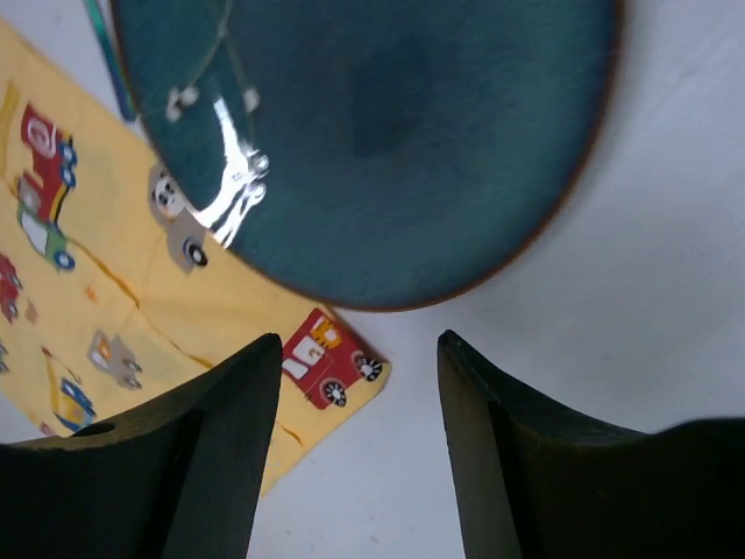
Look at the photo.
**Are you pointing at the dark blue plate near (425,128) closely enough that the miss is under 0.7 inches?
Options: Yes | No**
No

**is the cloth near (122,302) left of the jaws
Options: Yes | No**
Yes

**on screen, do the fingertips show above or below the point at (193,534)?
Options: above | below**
above

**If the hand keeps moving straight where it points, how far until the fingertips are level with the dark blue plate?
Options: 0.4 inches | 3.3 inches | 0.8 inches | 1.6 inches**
3.3 inches

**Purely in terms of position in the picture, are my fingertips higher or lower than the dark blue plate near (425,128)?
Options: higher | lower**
lower

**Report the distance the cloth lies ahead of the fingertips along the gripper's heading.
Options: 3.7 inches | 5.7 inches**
5.7 inches

